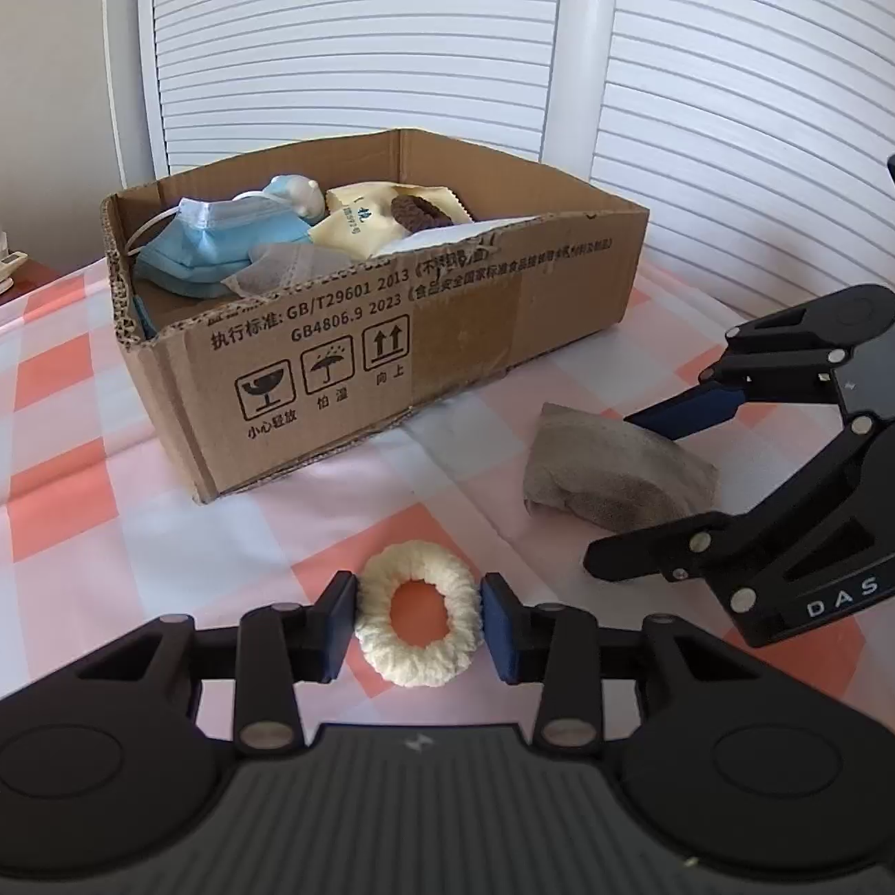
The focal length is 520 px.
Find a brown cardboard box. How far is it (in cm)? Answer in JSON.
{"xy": [246, 393], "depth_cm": 16.6}
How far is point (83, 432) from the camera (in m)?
0.217
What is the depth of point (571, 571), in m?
0.176
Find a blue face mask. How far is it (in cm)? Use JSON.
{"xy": [204, 244], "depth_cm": 23.8}
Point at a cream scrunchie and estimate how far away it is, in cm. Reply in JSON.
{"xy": [414, 560], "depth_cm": 15.6}
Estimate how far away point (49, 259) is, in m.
0.709
